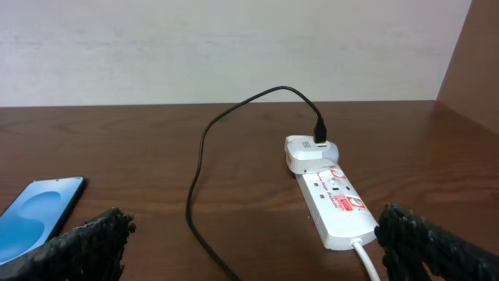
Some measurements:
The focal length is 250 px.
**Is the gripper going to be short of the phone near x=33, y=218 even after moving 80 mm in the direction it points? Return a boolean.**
true

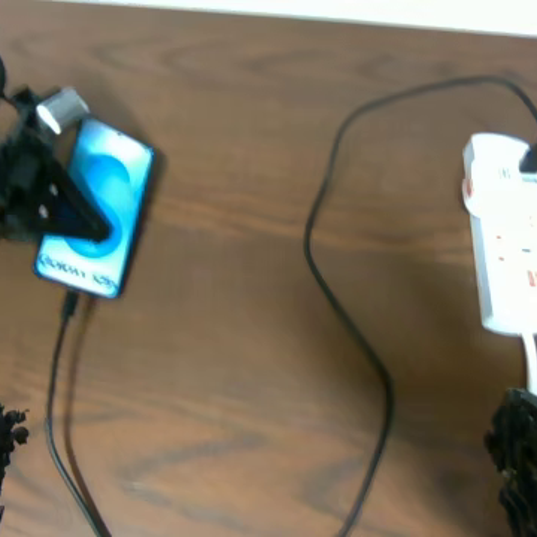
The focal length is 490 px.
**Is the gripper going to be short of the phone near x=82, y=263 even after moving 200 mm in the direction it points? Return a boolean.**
true

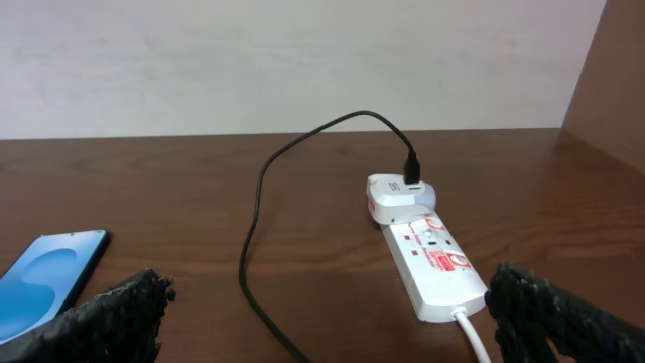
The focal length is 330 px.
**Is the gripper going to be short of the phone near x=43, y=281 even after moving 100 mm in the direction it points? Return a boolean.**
true

